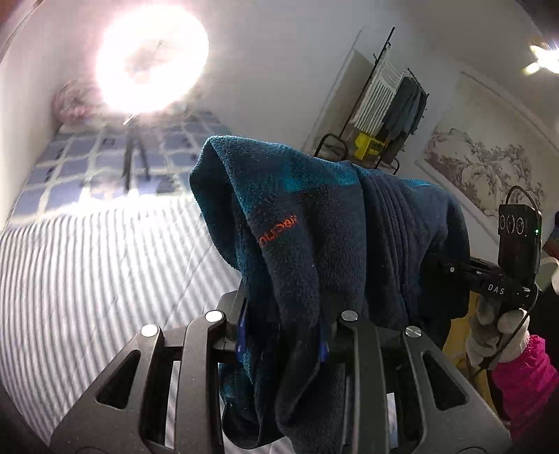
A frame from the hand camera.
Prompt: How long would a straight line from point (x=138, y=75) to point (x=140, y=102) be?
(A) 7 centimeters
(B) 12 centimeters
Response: A

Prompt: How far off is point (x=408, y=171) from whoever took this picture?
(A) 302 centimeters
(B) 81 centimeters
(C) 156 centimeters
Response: A

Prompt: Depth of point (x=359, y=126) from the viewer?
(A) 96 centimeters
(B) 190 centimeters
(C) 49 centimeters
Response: B

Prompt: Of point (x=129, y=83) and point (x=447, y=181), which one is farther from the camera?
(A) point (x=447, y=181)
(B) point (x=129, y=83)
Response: A

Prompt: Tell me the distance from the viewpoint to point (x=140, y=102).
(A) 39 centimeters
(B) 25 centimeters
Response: A

